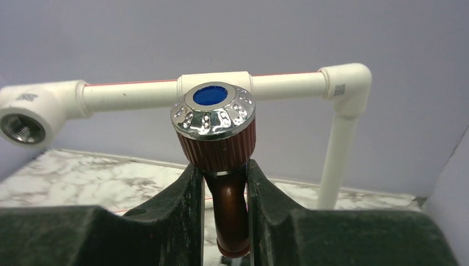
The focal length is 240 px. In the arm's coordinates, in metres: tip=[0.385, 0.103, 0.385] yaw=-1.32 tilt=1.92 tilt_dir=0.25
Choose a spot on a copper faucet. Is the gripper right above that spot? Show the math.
Copper faucet: at (213, 119)
Going straight down, the gripper lands: below the picture
Error right in the picture: about -0.003 m
Error up in the picture: about -0.028 m (measured parallel to the ground, though from here the point appears above the landing spot)
Picture right, in the arm's axes = (cos(yaw), sin(yaw)) = (cos(-1.32), sin(-1.32)) = (0.248, -0.969)
Picture up, in the arm's axes = (-sin(yaw), cos(yaw)) = (0.969, 0.248)
Move = error right * picture right + error up * picture up = -0.003 * (0.248, -0.969) + (-0.028) * (0.969, 0.248) = (-0.028, -0.004) m
New position = tip + move = (0.385, 0.103) + (-0.028, -0.004) = (0.357, 0.099) m
Length of the move = sqrt((-0.028)^2 + (-0.004)^2) = 0.028 m
Lined up (within 0.02 m)? 0.028 >= 0.02, so no
